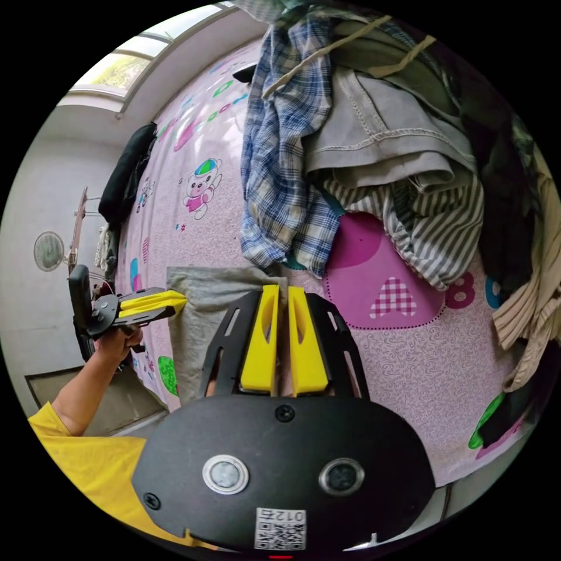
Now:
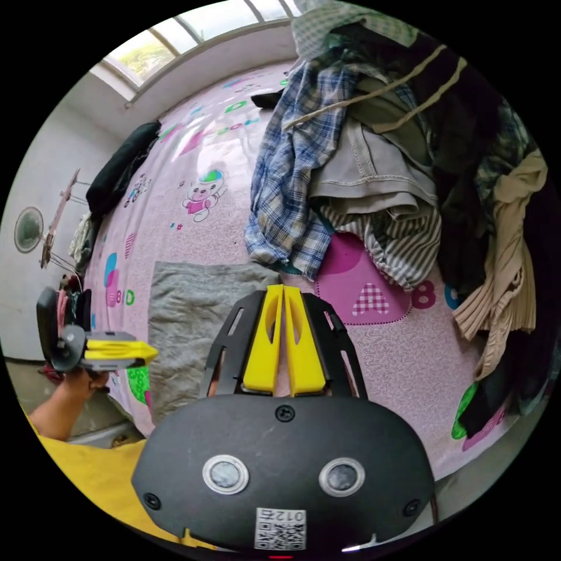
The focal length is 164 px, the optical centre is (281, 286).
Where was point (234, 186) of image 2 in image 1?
[228, 174]
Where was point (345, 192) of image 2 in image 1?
[350, 159]
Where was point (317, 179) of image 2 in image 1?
[312, 147]
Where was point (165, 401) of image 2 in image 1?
[190, 396]
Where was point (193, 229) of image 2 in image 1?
[195, 228]
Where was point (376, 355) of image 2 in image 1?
[396, 364]
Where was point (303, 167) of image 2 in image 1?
[290, 137]
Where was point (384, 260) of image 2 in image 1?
[410, 248]
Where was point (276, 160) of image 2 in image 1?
[260, 135]
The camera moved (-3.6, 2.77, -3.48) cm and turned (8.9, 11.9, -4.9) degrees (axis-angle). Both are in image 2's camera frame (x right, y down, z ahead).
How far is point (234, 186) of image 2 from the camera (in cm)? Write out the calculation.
Match in image 1: (228, 174)
Lens distortion: too large to triangulate
Depth ≈ 28.3 cm
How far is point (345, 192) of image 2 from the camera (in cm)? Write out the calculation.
Match in image 1: (350, 159)
Lens distortion: too large to triangulate
Depth ≈ 18.2 cm
